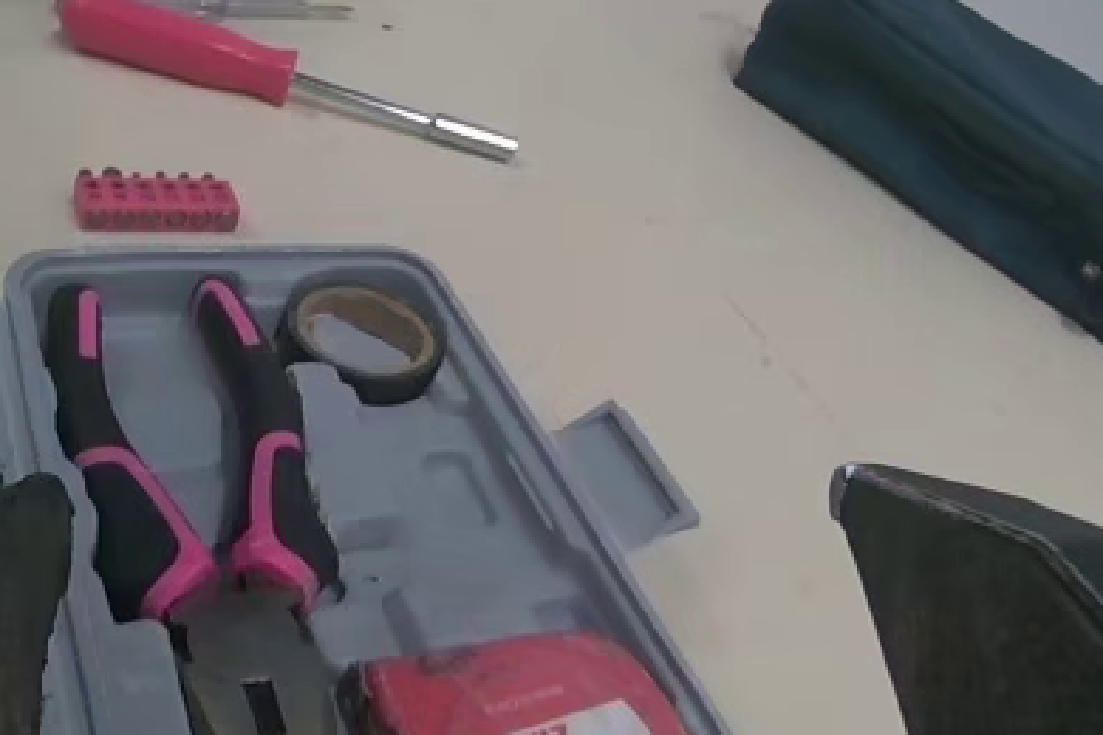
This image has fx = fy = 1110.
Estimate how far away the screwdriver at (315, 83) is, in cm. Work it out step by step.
Physical size ≈ 16.9 cm
Edge pixels: (61, 12), (516, 139)
Apparent size = √((516 - 61)² + (139 - 12)²) = 472 px
Depth = focal length × physical size / apparent size = 1110 × 16.9 / 472 = 39.7 cm
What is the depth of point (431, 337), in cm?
29.5
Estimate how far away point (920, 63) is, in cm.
47.6
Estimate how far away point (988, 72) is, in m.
0.479
